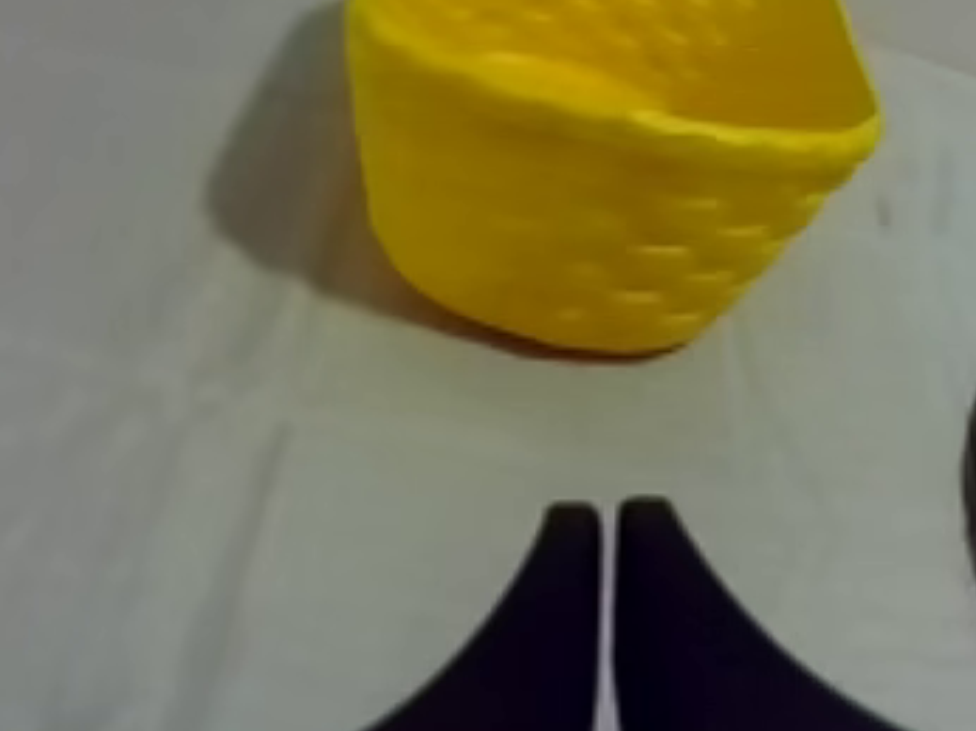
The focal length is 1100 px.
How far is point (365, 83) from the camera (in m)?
0.35
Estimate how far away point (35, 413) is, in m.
0.33
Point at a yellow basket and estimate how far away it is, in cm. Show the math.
Pixel: (526, 187)
Endpoints: (347, 23), (829, 192)
Apparent size = √((829 − 347)² + (192 − 23)²) = 511 px
Actual size ≈ 16.9 cm
Depth = focal length × actual size ÷ apparent size = 1100 × 16.9 ÷ 511 = 36.4 cm
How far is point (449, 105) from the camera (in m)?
0.33
